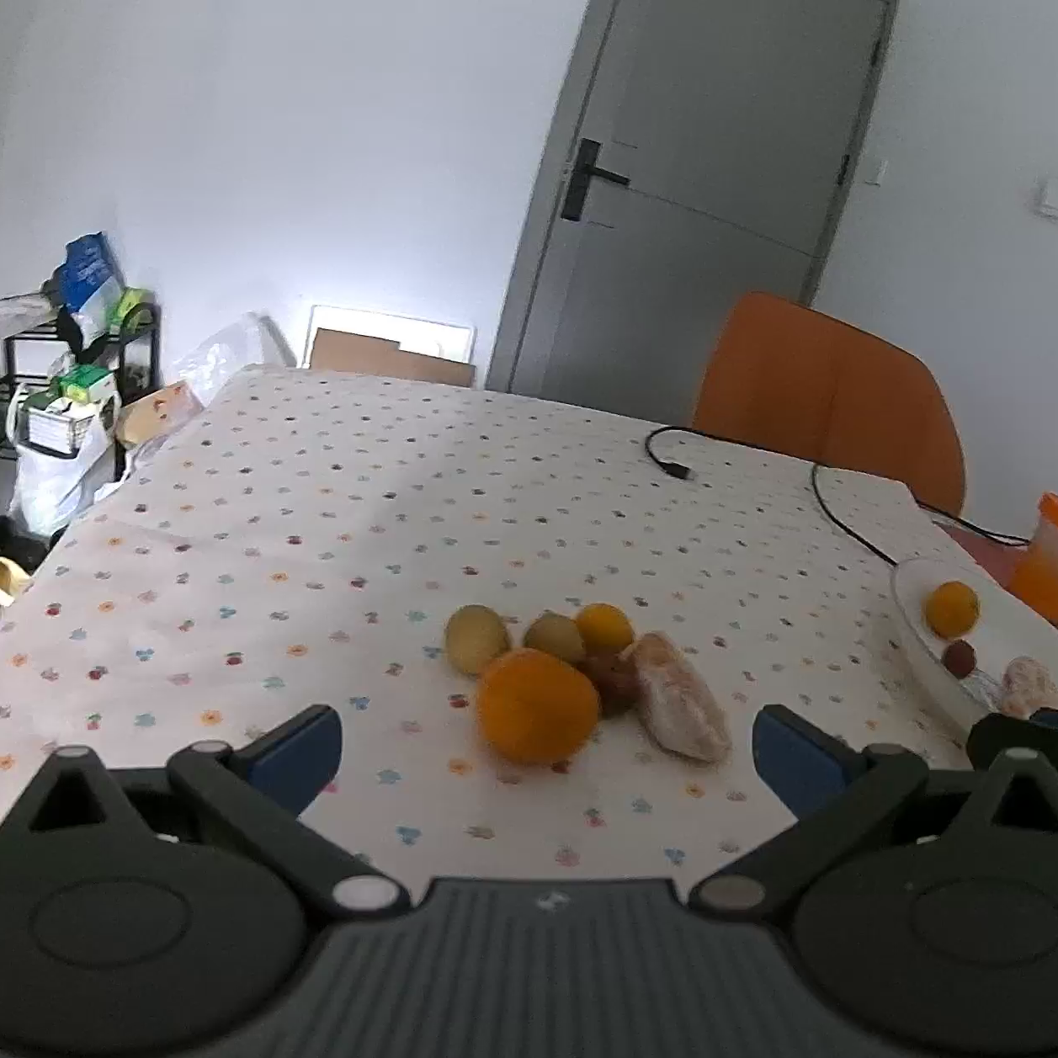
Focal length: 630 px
- Hey, how wide's the orange seen at (x=536, y=707)? Tell me briefly.
- 4.2 centimetres, roughly.
- What depth does the camera see the white plate at? Tell me briefly.
- About 37.1 centimetres.
- What's the 3D distance the orange seen at (x=536, y=707) to the white plate seen at (x=1008, y=631)? Tell me briefly.
- Just about 38.1 centimetres.
